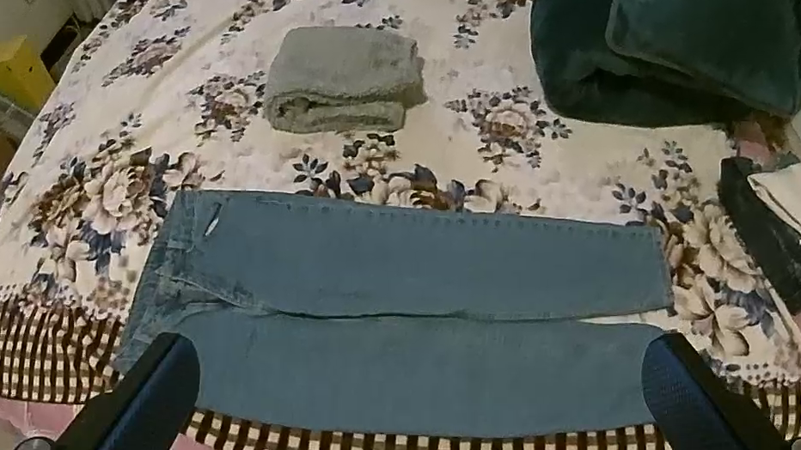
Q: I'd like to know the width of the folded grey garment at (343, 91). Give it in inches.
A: 12.2 inches
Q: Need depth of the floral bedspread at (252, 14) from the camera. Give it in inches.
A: 50.6 inches
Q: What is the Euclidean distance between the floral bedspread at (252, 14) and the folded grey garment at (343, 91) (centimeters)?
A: 50.6 centimeters
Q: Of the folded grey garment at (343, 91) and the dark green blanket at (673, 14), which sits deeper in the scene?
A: The folded grey garment
